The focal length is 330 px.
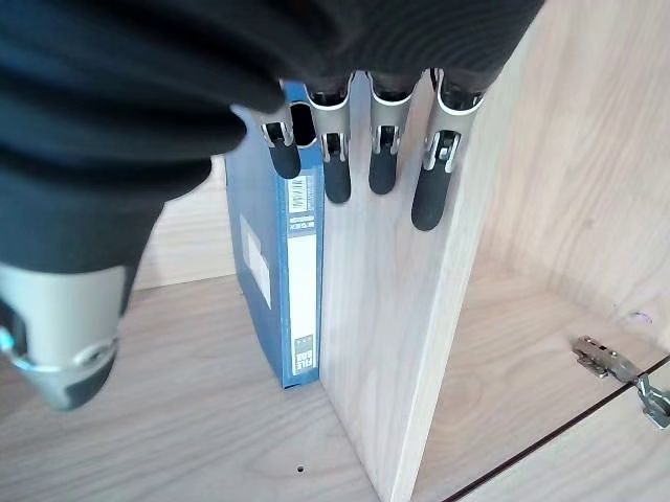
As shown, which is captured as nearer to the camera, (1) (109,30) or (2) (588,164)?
(1) (109,30)

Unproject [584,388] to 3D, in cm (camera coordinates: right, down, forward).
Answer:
(24.1, 11.0, 30.0)

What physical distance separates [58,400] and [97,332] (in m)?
0.022

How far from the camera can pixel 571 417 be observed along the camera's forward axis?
0.272 m

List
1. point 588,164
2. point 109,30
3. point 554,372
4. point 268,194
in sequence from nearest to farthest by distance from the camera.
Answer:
point 109,30 → point 268,194 → point 554,372 → point 588,164

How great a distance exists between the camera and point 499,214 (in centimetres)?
53.2

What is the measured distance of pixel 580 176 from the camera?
419 mm

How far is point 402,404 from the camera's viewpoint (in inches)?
6.61

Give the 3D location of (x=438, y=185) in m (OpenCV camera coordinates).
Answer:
(0.040, -0.027, 0.110)

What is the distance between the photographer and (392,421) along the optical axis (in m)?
0.180

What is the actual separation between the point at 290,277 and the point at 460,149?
15.5 cm

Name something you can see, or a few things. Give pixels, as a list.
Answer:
- vertical divider (420, 345)
- wooden cabinet shelf (158, 428)

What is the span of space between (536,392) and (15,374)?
1.517ft

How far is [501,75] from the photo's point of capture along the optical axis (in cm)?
10.2

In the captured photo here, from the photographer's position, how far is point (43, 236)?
5.7 centimetres

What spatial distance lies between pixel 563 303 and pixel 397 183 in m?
0.413

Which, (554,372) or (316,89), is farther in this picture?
(554,372)

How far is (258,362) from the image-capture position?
0.312 meters
